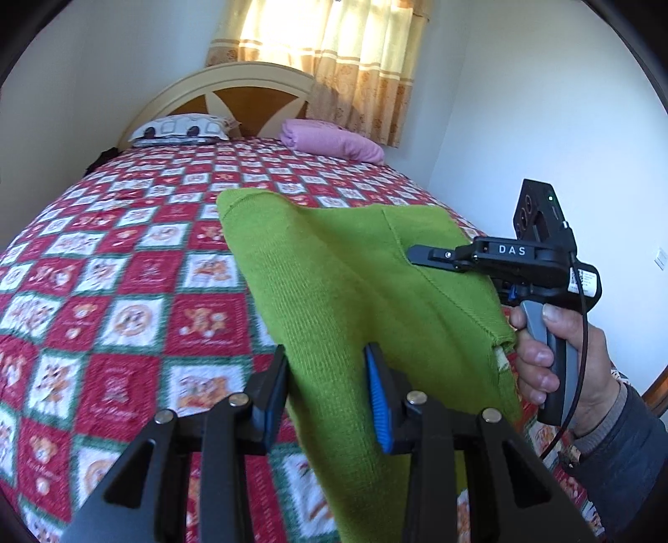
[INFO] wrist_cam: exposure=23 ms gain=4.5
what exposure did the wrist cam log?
23 ms
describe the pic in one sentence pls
A bedroom with a red and white checked bedspread, where a green knitted garment is held up over the bed by a hand-held black gripper marked DAS.
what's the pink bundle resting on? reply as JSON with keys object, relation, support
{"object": "pink bundle", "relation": "on", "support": "bed"}
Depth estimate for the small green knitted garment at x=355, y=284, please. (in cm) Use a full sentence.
The camera is 14.5 cm from the small green knitted garment at x=355, y=284.
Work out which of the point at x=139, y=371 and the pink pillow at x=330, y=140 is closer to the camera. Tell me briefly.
The point at x=139, y=371 is the nearer one.
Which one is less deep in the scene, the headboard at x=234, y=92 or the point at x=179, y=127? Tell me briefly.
the point at x=179, y=127
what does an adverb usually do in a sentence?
It modifies a verb, an adjective or another adverb.
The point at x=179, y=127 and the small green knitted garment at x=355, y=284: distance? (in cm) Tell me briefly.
roughly 143.8 cm
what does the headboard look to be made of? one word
Wood
